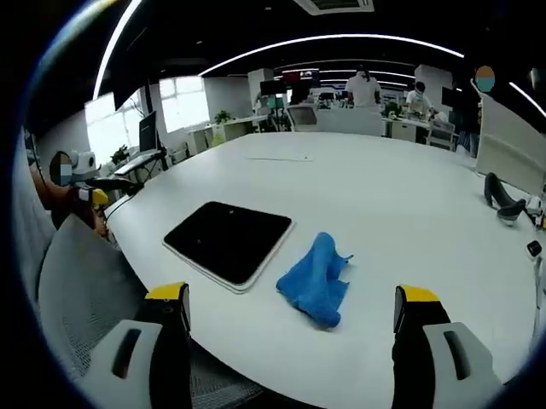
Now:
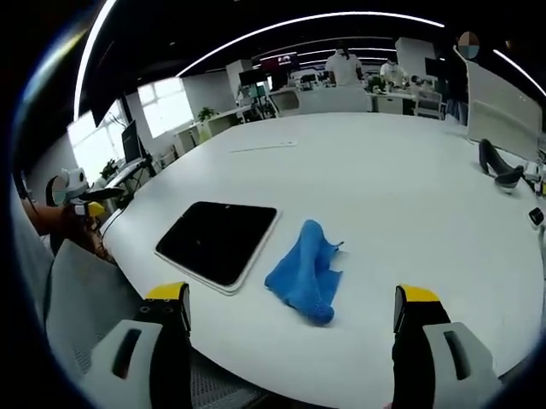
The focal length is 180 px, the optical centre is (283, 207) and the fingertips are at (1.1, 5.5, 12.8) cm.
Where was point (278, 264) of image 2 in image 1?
[290, 269]
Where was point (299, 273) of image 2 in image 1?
[310, 280]
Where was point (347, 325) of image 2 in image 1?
[351, 331]
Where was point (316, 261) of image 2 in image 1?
[328, 270]
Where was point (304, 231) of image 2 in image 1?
[317, 242]
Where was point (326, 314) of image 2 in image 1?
[333, 319]
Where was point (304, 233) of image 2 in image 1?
[317, 244]
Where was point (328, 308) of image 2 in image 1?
[336, 313]
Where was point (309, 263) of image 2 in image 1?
[321, 271]
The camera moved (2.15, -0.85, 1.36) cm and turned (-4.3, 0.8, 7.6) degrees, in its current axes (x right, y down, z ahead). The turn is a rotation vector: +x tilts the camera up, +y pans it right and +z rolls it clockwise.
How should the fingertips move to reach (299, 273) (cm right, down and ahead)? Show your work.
In image 1: (310, 280)
Lens distortion: too large to triangulate
Depth by eye ≈ 18.0 cm
Right of the camera ≈ 1.6 cm
Down from the camera ≈ 7.0 cm
Offset = (right, down, depth) − fingertips = (1.6, 7.0, 18.0) − (1.1, 5.5, 12.8) = (0.5, 1.5, 5.2) cm
Between the fingers? no
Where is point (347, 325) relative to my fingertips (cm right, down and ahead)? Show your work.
In image 1: (351, 331)
Lens distortion: too large to triangulate
Depth by eye ≈ 14.4 cm
Right of the camera ≈ 6.4 cm
Down from the camera ≈ 11.9 cm
Offset = (right, down, depth) − fingertips = (6.4, 11.9, 14.4) − (1.1, 5.5, 12.8) = (5.3, 6.4, 1.6) cm
Between the fingers? no
